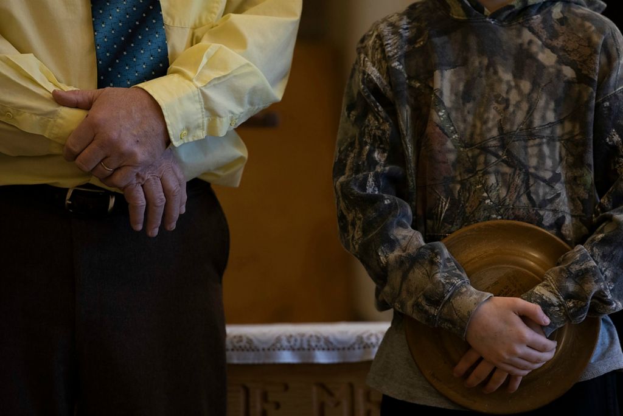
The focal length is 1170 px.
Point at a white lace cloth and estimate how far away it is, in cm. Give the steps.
Pixel: (305, 343)
Edge pixels: (226, 345), (382, 338)
Size in the image = sqrt((382 - 226)**2 + (345 - 338)**2) = 156 px
Actual size ~ 27.1 cm
Depth = focal length * actual size / size in the image = 1170 * 27.1 / 156 = 203.2 cm
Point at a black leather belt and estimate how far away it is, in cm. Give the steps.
Pixel: (75, 199)
Edge pixels: (0, 187), (127, 206)
Size in the image = sqrt((127 - 0)**2 + (206 - 187)**2) = 128 px
Actual size ~ 15.9 cm
Depth = focal length * actual size / size in the image = 1170 * 15.9 / 128 = 145.3 cm
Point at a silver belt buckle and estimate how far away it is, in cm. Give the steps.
Pixel: (89, 190)
Edge pixels: (65, 197), (114, 199)
Size in the image = sqrt((114 - 65)**2 + (199 - 197)**2) = 49 px
Actual size ~ 6.1 cm
Depth = focal length * actual size / size in the image = 1170 * 6.1 / 49 = 145.7 cm
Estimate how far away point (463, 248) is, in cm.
139.3
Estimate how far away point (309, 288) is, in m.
2.201
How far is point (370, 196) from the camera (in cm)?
141.6
